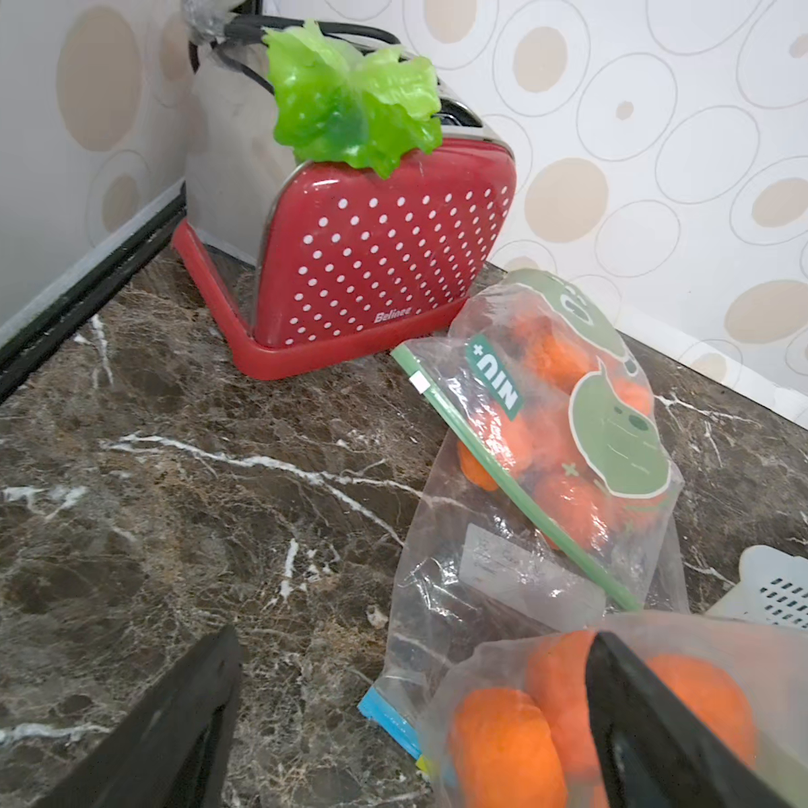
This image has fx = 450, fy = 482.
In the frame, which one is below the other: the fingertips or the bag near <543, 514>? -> the fingertips
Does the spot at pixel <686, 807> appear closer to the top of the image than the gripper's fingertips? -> no
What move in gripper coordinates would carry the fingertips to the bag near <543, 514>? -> 105 mm right; 140 mm down; 210 mm forward
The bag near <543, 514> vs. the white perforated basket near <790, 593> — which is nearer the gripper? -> bag
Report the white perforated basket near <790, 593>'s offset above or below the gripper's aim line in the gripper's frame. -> 207 mm down
